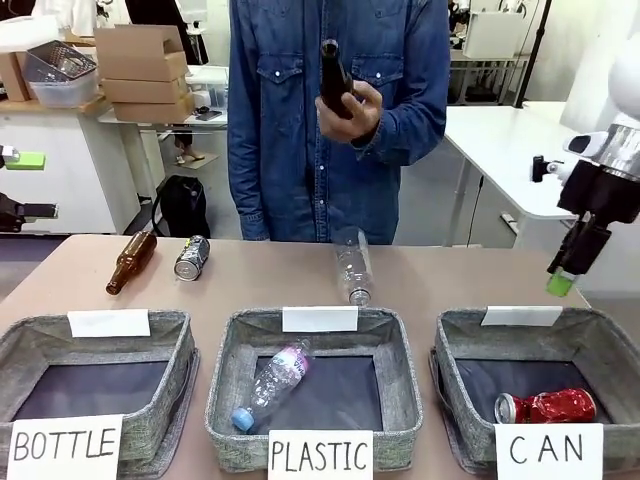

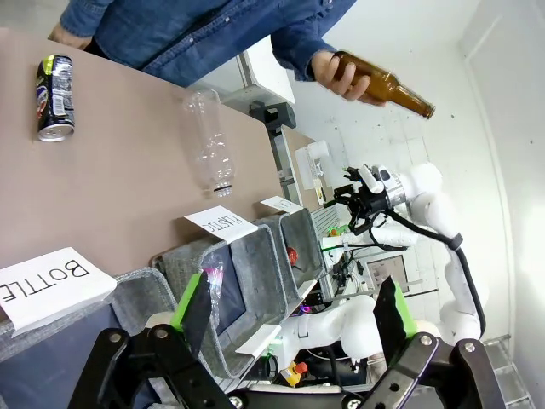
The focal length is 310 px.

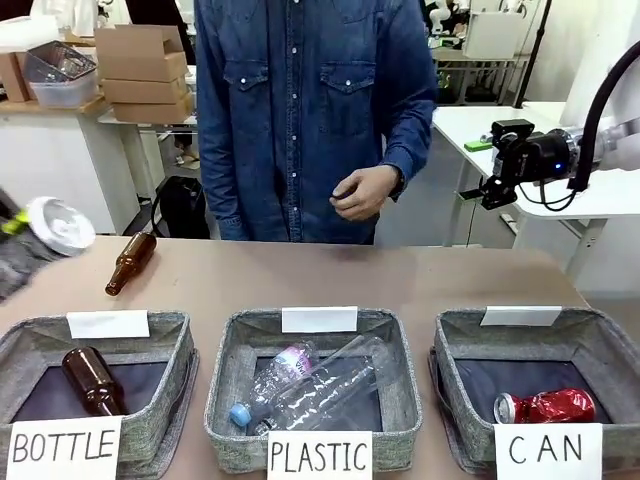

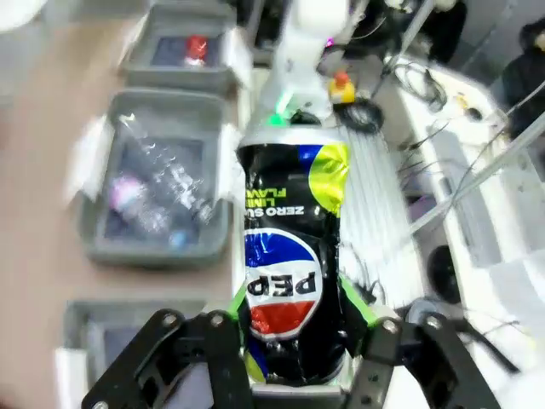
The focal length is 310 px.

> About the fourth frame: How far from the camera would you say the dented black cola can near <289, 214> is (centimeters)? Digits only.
11.6
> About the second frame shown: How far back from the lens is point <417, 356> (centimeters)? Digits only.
8.6
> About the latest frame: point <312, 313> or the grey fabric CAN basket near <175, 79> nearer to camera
point <312, 313>
